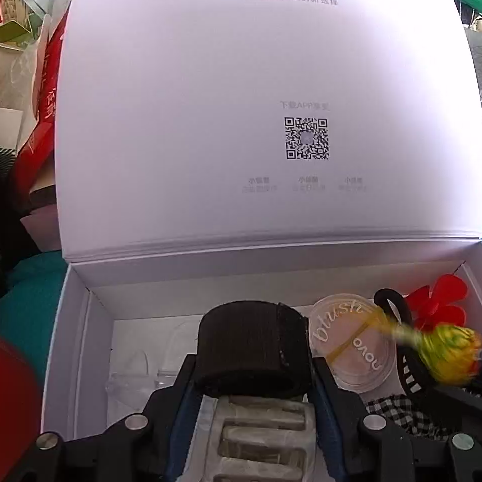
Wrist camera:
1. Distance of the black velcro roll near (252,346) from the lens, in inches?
3.7
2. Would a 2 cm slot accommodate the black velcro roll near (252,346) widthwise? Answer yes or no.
no
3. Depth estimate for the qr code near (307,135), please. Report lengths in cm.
11.5
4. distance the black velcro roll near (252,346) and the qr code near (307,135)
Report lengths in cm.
8.6
